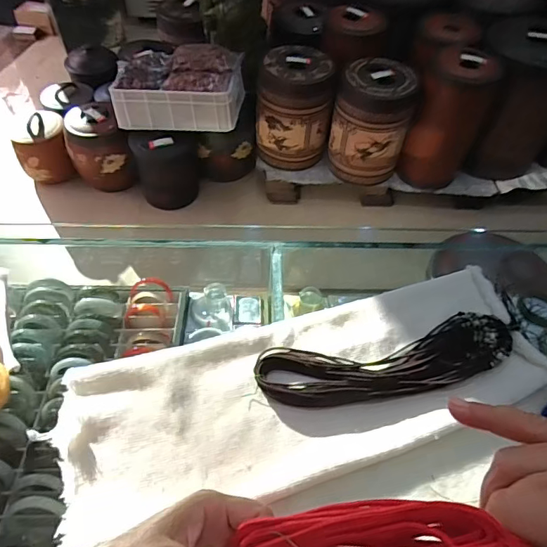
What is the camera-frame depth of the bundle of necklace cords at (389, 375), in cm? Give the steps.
Edges: (257, 385), (512, 337)
Actual span parallel to the image plane ~ 31.7 cm
Span in the image = sqrt((512 - 257)**2 + (385 - 337)**2) = 259 px
Focal length ~ 450 px
Depth = focal length * actual span / span in the image = 450 * 31.7 / 259 = 55.1 cm
